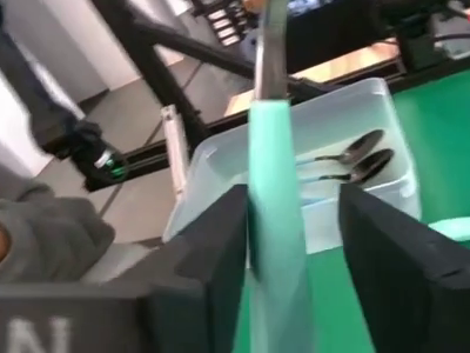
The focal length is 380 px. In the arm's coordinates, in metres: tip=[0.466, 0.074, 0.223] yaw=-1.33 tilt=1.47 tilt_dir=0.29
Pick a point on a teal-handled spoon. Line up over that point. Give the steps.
Teal-handled spoon: at (274, 165)
Going straight down, the gripper lands at: (302, 202)
Offset right in the image ~ -0.001 m
Offset up in the image ~ -0.004 m
Image right, in the arm's axes = (cos(yaw), sin(yaw)) = (cos(-1.33), sin(-1.33)) = (0.238, -0.971)
Image up, in the arm's axes = (-sin(yaw), cos(yaw)) = (0.971, 0.238)
Move = offset right * image right + offset up * image up = -0.001 * (0.238, -0.971) + (-0.004) * (0.971, 0.238) = (-0.004, 0.000) m
Target = tip + move = (0.466, 0.074) + (-0.004, 0.000) = (0.462, 0.074) m
Length of the move = sqrt((-0.004)**2 + 0.000**2) = 0.004 m
Lined up before the move (within 0.02 m)? 0.004 < 0.02, so yes
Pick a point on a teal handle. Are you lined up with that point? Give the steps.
Teal handle: at (277, 271)
Going straight down, the gripper lands at: (302, 202)
Offset right in the image ~ -0.008 m
Offset up in the image ~ -0.022 m
Image right, in the arm's axes = (cos(yaw), sin(yaw)) = (cos(-1.33), sin(-1.33)) = (0.238, -0.971)
Image up, in the arm's axes = (-sin(yaw), cos(yaw)) = (0.971, 0.238)
Move = offset right * image right + offset up * image up = -0.008 * (0.238, -0.971) + (-0.022) * (0.971, 0.238) = (-0.023, 0.003) m
Target = tip + move = (0.466, 0.074) + (-0.023, 0.003) = (0.443, 0.077) m
Length of the move = sqrt((-0.023)**2 + 0.003**2) = 0.023 m
Lined up (within 0.02 m)? 0.023 >= 0.02, so no
